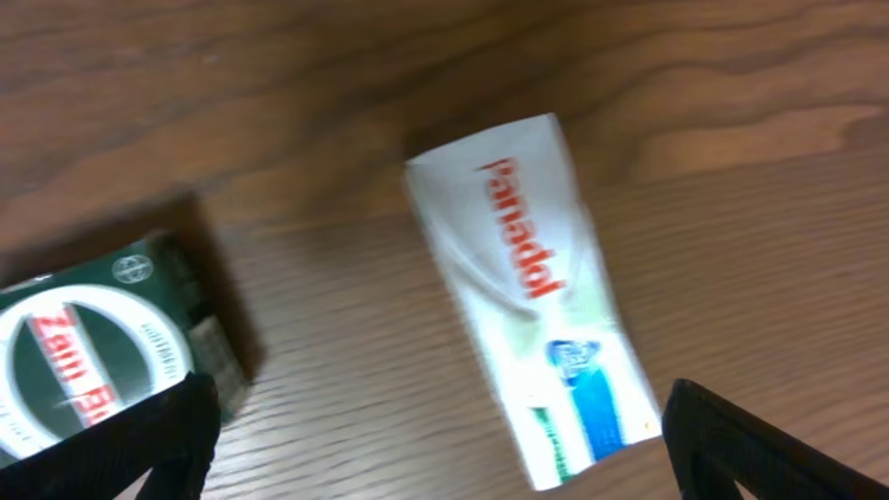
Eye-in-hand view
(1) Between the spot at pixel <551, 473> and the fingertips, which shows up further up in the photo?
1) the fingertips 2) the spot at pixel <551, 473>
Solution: 1) the fingertips
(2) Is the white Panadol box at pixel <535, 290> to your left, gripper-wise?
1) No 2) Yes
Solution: 1) No
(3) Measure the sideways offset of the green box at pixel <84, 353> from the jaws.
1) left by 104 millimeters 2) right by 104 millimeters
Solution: 1) left by 104 millimeters
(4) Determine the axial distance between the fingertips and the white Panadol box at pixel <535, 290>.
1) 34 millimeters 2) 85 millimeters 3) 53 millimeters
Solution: 3) 53 millimeters
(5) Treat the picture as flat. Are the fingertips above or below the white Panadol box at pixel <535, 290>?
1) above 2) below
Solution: 2) below
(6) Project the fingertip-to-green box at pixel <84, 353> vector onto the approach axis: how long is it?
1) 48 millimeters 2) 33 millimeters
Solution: 2) 33 millimeters
